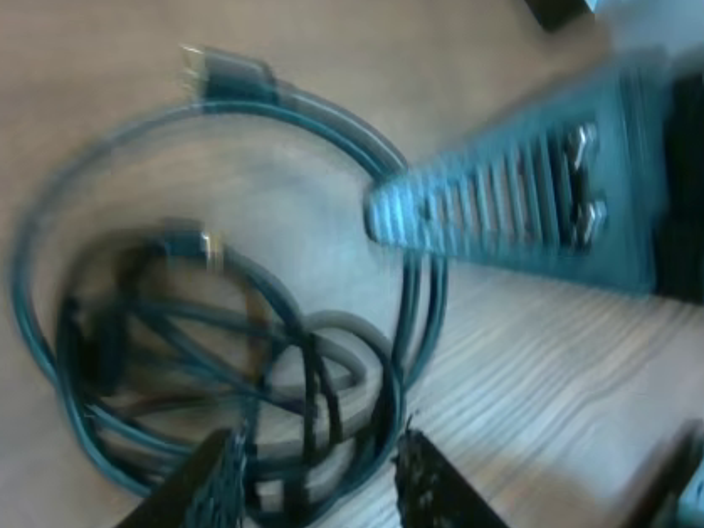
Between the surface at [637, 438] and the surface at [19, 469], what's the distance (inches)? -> 18.2 inches.
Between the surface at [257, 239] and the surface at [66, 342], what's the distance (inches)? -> 4.0 inches.
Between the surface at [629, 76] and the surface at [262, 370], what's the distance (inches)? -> 7.7 inches.
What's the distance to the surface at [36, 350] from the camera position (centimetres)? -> 20.8 centimetres.
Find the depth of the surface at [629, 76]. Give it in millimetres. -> 145 millimetres.
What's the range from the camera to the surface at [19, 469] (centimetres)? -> 19.8 centimetres.
